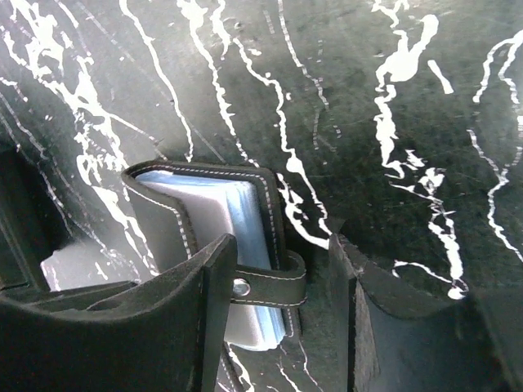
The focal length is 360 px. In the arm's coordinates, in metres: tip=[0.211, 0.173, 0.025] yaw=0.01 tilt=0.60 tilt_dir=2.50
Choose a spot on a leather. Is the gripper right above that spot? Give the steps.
Leather: pixel (277, 285)
Spot straight below the gripper: (296, 224)
Error right in the image ≈ 0.004 m
Error up in the image ≈ -0.016 m
Image right, in the arm's axes = (cos(yaw), sin(yaw)) = (cos(0.01), sin(0.01)) = (1.000, 0.010)
Image up, in the arm's axes = (-sin(yaw), cos(yaw)) = (-0.010, 1.000)
Move = error right × image right + error up × image up = 0.004 × (1.000, 0.010) + (-0.016) × (-0.010, 1.000) = (0.004, -0.016) m
Goal = tip + move = (0.211, 0.173) + (0.004, -0.016) = (0.215, 0.157) m
Distance to move = √(0.004² + (-0.016)²) = 0.016 m
Lined up (within 0.02 m)? 0.016 < 0.02, so yes
